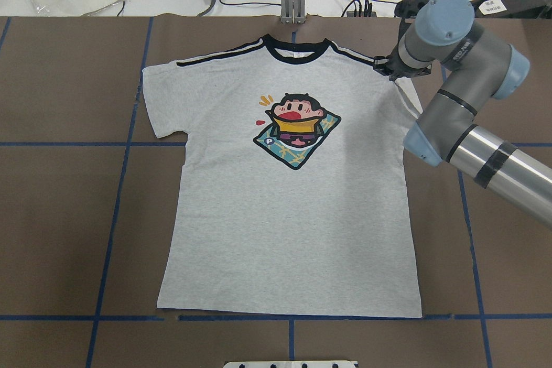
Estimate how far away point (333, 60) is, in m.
0.984
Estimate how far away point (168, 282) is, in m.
0.775
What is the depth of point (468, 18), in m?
0.547
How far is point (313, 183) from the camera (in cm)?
86.1
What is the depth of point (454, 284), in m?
0.787
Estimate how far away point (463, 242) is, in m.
0.818
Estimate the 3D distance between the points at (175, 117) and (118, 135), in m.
0.142
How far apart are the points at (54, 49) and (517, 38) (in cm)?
126.6
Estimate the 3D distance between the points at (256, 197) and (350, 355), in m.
0.392
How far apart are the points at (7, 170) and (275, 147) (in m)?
0.633
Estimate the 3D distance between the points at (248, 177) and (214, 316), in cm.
31.4
